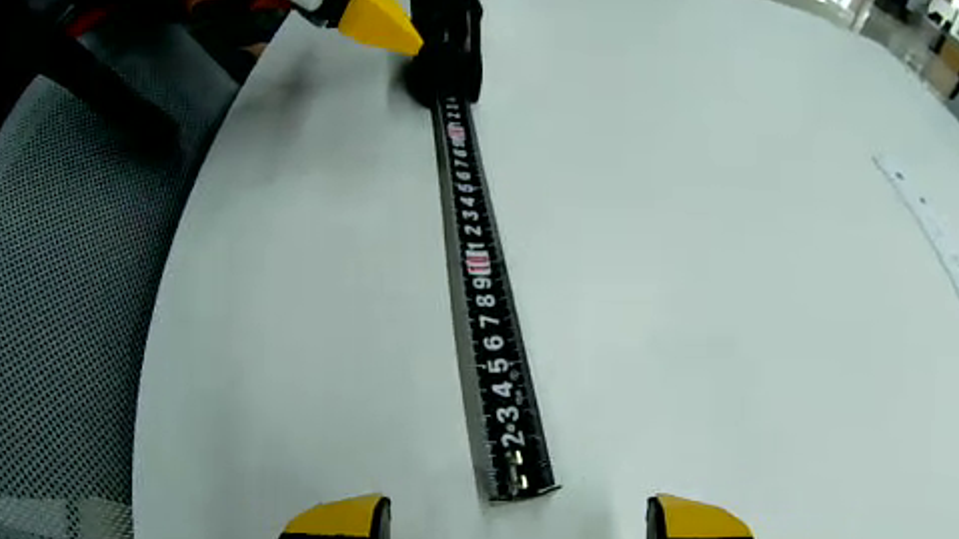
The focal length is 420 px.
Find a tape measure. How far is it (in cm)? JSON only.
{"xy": [507, 439], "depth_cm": 14.7}
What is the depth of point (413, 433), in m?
0.159
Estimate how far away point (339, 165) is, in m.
0.237
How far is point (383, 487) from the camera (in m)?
0.147
